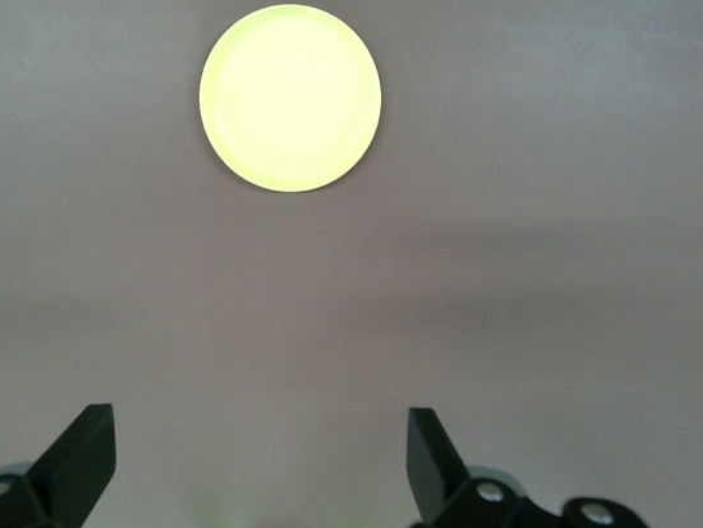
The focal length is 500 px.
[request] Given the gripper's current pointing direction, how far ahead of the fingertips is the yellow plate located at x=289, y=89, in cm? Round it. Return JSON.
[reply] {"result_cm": 37}
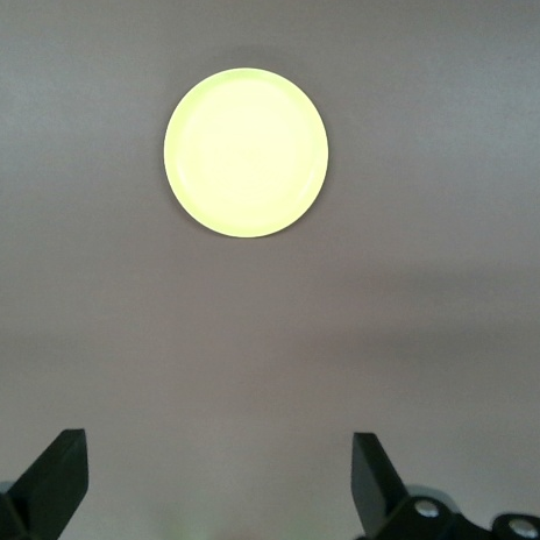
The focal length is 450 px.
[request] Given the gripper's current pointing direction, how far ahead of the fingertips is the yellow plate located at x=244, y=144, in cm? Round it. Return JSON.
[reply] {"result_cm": 37}
